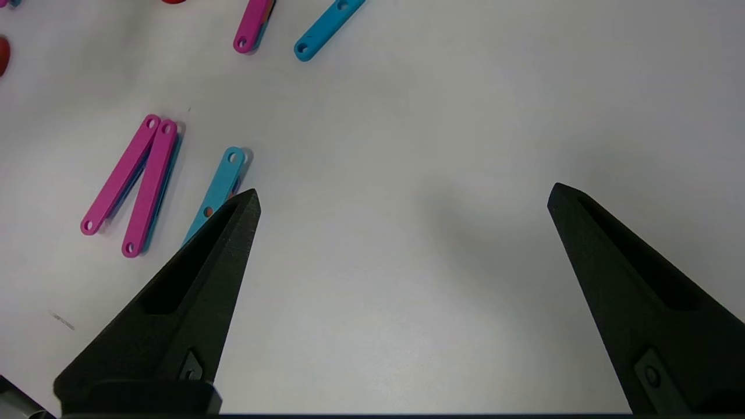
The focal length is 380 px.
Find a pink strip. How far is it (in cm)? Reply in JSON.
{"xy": [138, 147], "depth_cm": 35.0}
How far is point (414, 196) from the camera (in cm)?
28.3
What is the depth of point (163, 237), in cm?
33.9
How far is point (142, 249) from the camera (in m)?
0.336
